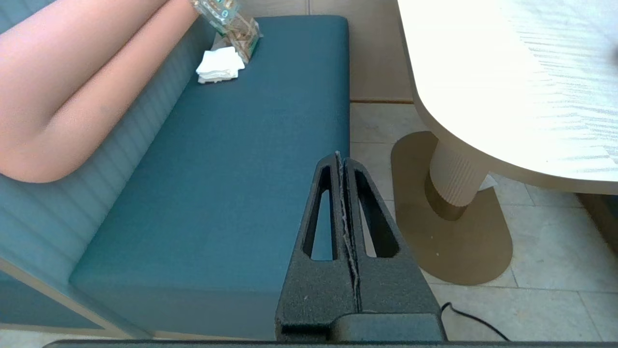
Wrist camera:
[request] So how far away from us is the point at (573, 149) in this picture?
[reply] 34.2 cm
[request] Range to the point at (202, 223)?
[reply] 64.4 cm
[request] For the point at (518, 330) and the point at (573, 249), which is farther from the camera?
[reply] the point at (573, 249)
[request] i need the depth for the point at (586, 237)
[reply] 109.5 cm
